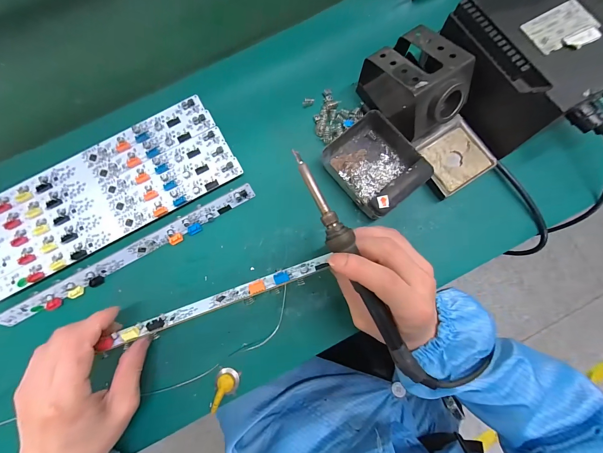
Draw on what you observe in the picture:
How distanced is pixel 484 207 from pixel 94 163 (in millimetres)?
428

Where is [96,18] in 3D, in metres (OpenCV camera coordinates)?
(-0.249, -0.253, 0.336)

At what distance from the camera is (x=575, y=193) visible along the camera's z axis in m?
0.312

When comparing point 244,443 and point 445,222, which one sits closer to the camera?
point 445,222

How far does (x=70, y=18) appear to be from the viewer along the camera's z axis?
1.106 feet

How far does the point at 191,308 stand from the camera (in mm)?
251

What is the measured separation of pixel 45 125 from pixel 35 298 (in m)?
0.205

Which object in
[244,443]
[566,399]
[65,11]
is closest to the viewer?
[566,399]

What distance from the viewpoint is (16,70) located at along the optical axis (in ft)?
1.108

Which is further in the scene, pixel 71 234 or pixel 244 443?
pixel 244 443

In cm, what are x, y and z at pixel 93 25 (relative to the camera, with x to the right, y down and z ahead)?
(-25.2, -24.4, 33.6)

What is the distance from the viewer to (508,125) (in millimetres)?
267

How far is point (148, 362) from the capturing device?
28.3cm

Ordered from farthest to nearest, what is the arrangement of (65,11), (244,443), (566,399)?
(244,443)
(65,11)
(566,399)

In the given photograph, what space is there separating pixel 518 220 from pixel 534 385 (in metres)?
0.158

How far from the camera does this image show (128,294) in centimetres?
29.6

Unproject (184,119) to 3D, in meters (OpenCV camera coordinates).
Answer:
(-0.130, -0.119, 0.309)

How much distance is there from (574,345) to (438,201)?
1.107 metres

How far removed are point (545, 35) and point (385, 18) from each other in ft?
0.548

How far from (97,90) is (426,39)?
372mm

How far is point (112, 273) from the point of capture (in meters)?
0.298

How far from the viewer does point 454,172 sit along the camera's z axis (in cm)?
29.6
